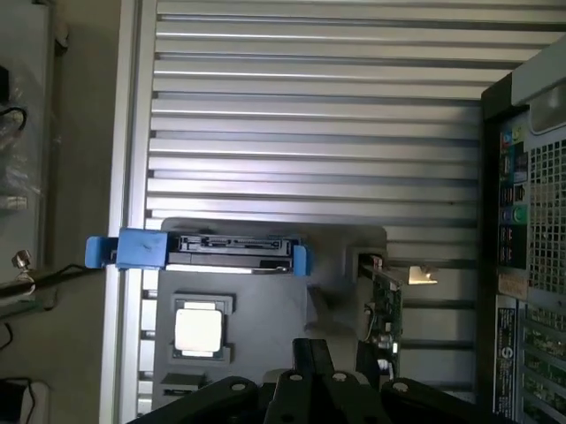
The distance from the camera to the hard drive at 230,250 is 0.188 metres.
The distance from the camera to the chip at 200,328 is 0.320 metres.
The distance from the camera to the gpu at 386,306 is 0.277 metres.
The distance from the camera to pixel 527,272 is 0.278 metres.
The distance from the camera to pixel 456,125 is 0.346 metres.
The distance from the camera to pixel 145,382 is 0.340 metres.
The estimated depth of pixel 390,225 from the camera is 0.344 metres.
